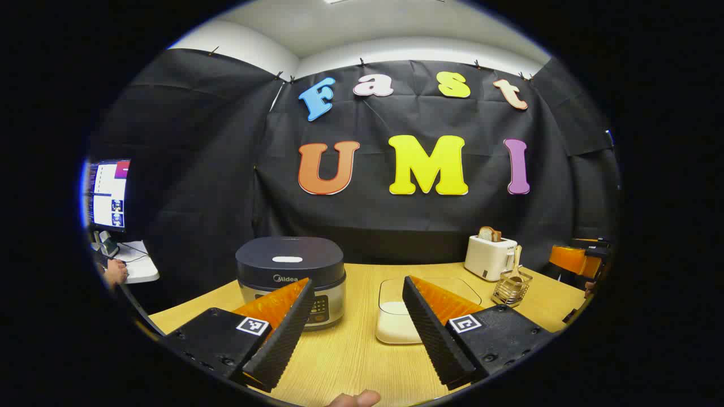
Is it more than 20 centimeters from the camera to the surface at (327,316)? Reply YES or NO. YES
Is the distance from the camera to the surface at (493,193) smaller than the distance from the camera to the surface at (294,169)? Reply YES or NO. YES
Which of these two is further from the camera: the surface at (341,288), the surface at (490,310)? The surface at (341,288)
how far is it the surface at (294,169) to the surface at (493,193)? 92.4 centimeters
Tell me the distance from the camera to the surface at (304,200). 79.9 centimeters
